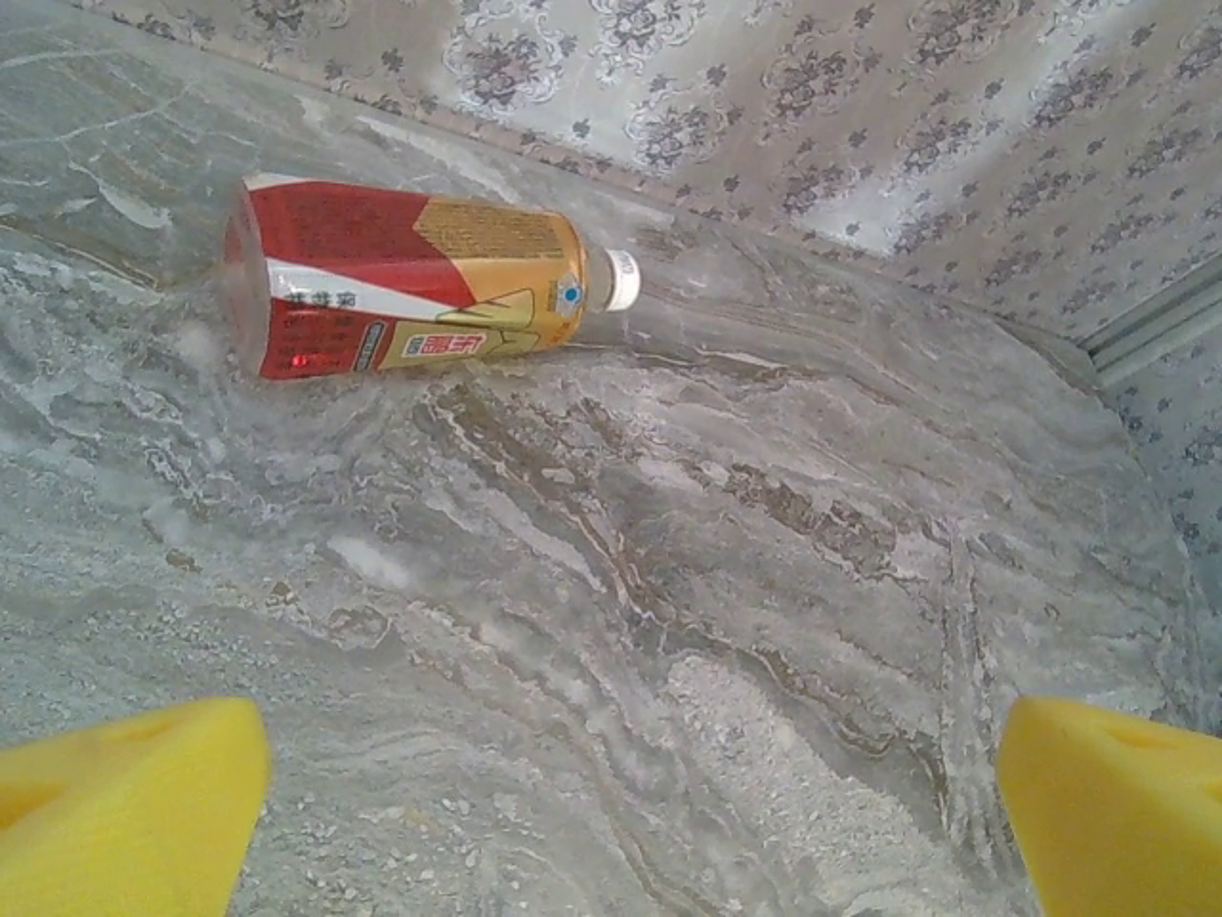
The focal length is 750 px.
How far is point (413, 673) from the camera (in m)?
0.276
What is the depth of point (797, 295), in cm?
52.0
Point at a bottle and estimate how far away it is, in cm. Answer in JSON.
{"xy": [346, 277], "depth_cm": 26.7}
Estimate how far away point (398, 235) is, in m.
0.284
